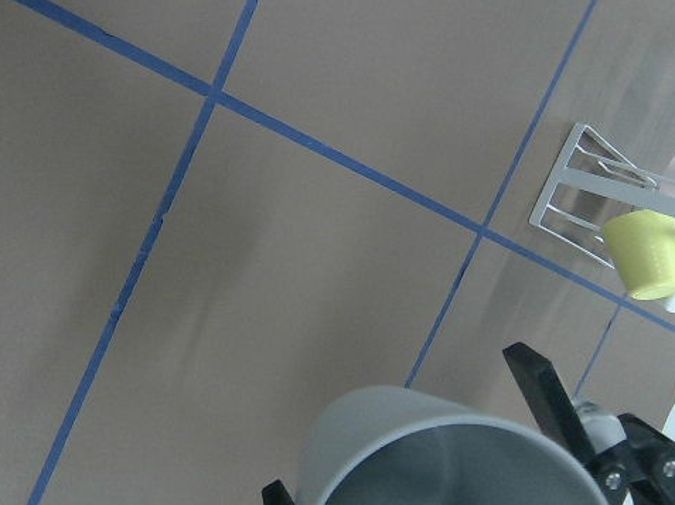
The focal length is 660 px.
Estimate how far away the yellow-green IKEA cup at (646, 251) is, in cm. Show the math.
True span ~ 9.5 cm
Edges: (634, 213), (662, 297)
Span in the image = sqrt((662 - 634)**2 + (297 - 213)**2) = 89 px
Depth = focal length * true span / span in the image = 660 * 9.5 / 89 = 70.4 cm
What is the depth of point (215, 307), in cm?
57.5
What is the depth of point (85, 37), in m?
0.443
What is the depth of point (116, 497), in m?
0.581
